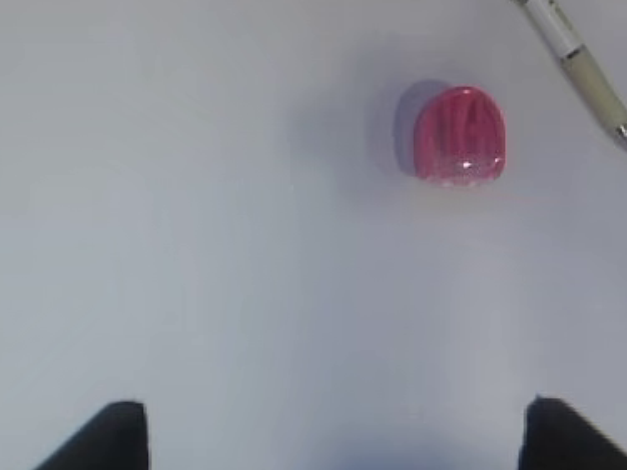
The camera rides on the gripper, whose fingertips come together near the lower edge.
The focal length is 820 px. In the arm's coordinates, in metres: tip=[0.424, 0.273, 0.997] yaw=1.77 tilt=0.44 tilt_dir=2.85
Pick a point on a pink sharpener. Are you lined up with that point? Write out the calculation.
Pink sharpener: at (457, 135)
Going straight down, the gripper lands at: (212, 331)
Gap right in the image: about 0.101 m
Gap up in the image: about 0.083 m
Image right, in the arm's axes = (cos(yaw), sin(yaw)) = (cos(1.77), sin(1.77)) = (-0.198, 0.980)
Image up, in the arm's axes = (-sin(yaw), cos(yaw)) = (-0.980, -0.198)
Move = gap right * image right + gap up * image up = 0.101 * (-0.198, 0.980) + 0.083 * (-0.980, -0.198) = (-0.101, 0.083) m
Goal = tip + move = (0.424, 0.273) + (-0.101, 0.083) = (0.323, 0.356) m
Length of the move = sqrt((-0.101)^2 + 0.083^2) = 0.131 m
Lined up (within 0.02 m)? 0.131 >= 0.02, so no
